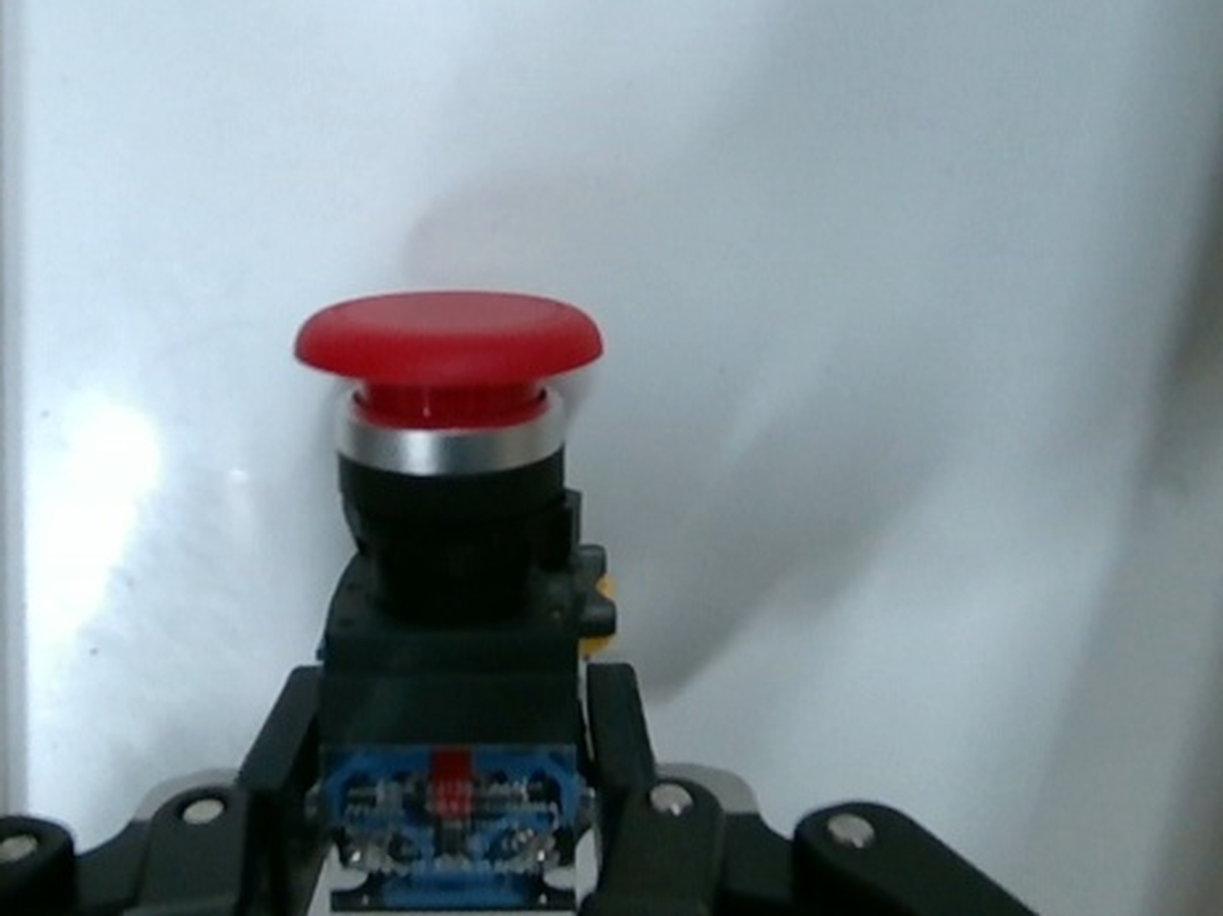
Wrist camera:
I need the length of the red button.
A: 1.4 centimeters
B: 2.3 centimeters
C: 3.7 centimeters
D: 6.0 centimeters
C
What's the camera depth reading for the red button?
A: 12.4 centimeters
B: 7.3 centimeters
A
